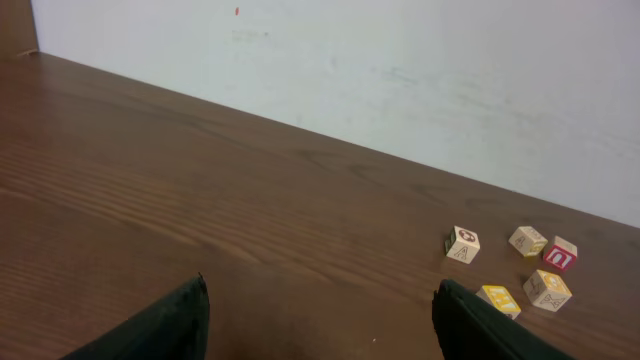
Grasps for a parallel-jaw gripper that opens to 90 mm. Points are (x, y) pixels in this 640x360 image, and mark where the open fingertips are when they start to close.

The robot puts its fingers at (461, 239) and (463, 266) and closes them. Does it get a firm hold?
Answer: Yes

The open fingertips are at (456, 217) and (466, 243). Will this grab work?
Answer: No

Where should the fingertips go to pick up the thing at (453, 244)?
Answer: [[438, 243], [477, 257]]

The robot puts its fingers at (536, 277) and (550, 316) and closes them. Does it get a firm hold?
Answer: Yes

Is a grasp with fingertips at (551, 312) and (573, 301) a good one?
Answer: No

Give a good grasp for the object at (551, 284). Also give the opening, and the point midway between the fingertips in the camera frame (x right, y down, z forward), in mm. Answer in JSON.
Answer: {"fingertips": [[523, 271], [568, 322]], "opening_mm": 70, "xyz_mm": [262, 135, 379]}

